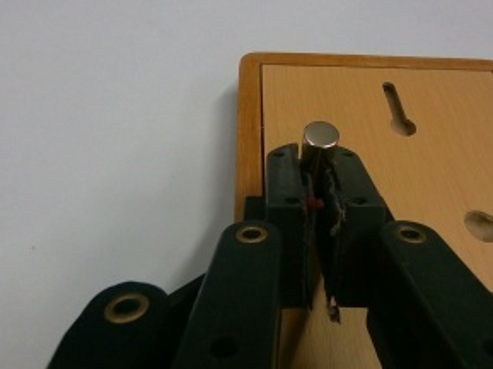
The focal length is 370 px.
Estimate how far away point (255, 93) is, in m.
0.141
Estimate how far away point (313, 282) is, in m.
0.090
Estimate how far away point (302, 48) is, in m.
0.204
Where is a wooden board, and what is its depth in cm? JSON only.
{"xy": [478, 164], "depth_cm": 11.8}
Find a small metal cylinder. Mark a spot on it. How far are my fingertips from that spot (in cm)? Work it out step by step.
Where the fingertips would meet: pixel (306, 188), depth: about 11.4 cm
Small metal cylinder: pixel (321, 137), depth: about 9.2 cm
Ahead = object depth - fingertip depth = 9.2 - 11.4 = -2.2 cm
Right of the fingertips: about 0.2 cm
Down from the fingertips: about -1.4 cm
Total distance = sqrt(ahead^2 + right^2 + down^2) = sqrt((-2.2)^2 + 0.2^2 + (-1.4)^2) = 2.6 cm
